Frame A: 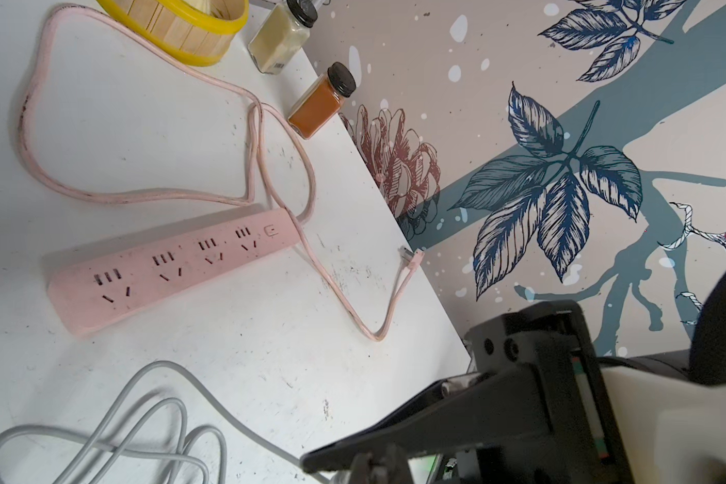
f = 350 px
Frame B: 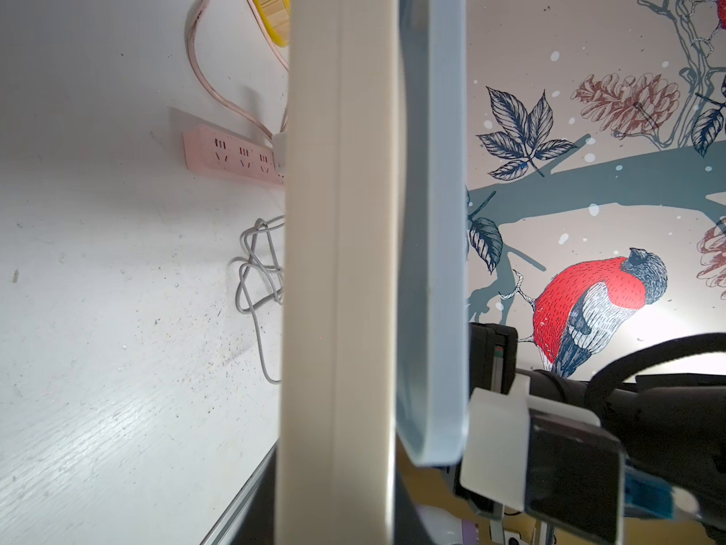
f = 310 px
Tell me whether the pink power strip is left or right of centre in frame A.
left
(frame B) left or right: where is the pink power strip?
left
